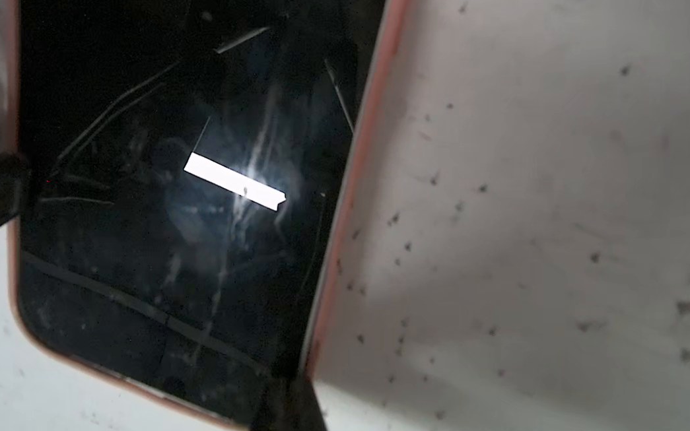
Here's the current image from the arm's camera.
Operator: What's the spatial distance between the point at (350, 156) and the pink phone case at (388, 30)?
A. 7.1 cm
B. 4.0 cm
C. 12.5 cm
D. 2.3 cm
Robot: D.
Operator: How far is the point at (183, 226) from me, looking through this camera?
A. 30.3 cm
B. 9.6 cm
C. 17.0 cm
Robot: B.
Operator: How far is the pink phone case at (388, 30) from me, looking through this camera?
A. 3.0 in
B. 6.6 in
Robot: A.
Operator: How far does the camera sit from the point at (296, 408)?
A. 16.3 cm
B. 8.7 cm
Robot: B.
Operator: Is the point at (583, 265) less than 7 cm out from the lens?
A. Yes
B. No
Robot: B.
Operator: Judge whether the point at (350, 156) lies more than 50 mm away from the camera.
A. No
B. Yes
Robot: B.
